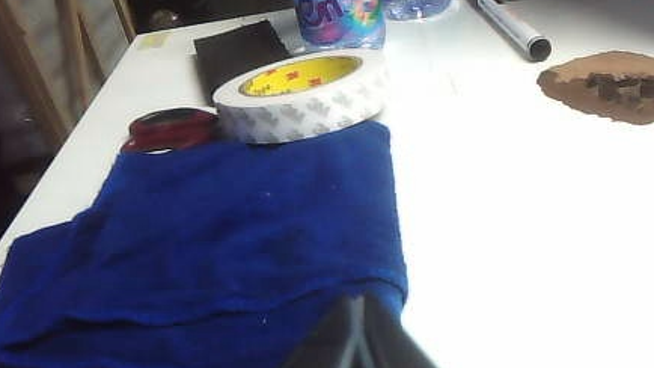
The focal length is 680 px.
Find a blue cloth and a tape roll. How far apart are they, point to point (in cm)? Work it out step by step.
Blue cloth: at (136, 322), depth ≈ 32.9 cm
Tape roll: at (320, 92), depth ≈ 41.4 cm
Offset in the image plane ≈ 14.4 cm
Depth offset = 41.4 − 32.9 = 8.5 cm
Straight-line distance = √(offset in the image plane² + depth offset²) = √(14.4² + 8.5²) = 16.7 cm
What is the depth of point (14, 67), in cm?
167.9
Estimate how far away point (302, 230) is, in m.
0.355
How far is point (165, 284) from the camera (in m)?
0.345
